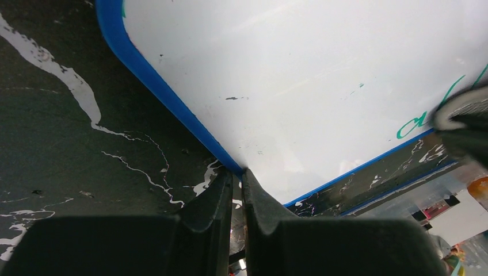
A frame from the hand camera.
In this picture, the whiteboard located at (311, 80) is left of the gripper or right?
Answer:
Right.
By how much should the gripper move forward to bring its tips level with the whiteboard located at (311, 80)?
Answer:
0.009 m.
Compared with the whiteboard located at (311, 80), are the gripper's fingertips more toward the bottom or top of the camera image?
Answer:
Bottom.
